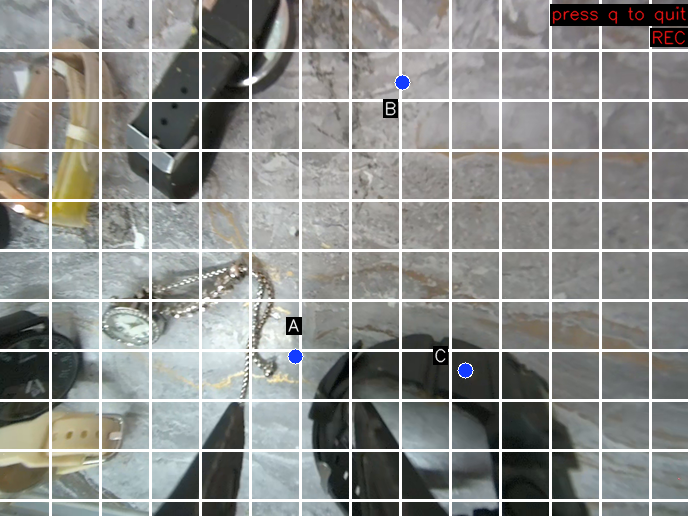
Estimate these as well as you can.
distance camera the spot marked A It's roughly 12.9cm from the lens.
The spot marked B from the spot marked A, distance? It comes to 11.2cm.
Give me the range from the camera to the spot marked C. About 10.0cm from the camera.
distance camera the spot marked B Depth: 10.8cm.
